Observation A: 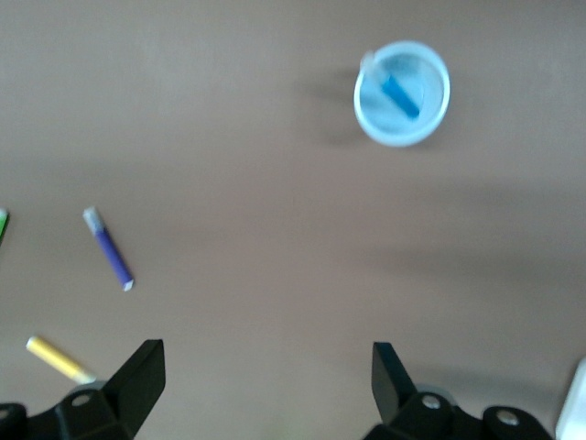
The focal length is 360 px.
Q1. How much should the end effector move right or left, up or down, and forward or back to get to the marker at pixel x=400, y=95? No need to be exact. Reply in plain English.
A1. 12 centimetres right, 17 centimetres up and 23 centimetres forward in the hand's frame.

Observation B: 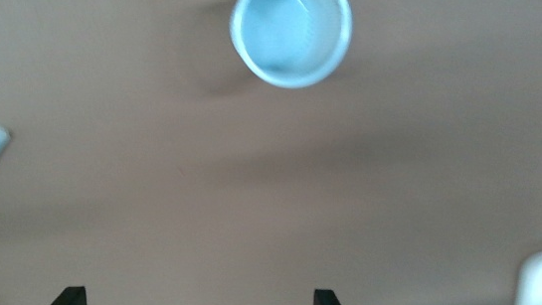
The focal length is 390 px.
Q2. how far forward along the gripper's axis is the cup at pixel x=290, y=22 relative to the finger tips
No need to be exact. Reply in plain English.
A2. I'd say 24 centimetres.

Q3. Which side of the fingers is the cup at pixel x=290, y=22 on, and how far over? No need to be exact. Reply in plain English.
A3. Looks like 7 centimetres right.

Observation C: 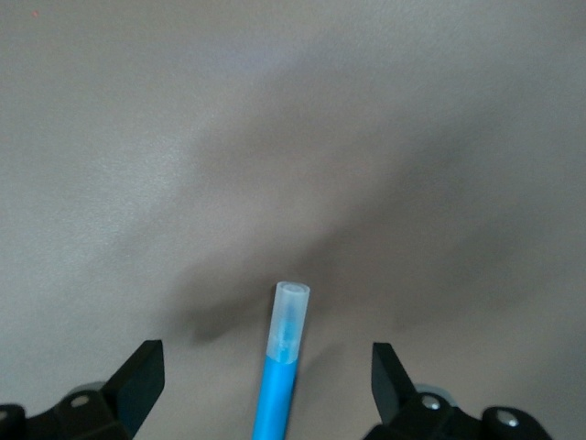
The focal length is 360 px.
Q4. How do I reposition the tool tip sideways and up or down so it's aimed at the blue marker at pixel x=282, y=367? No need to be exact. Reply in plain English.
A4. I'd say 0 centimetres right and 1 centimetre down.

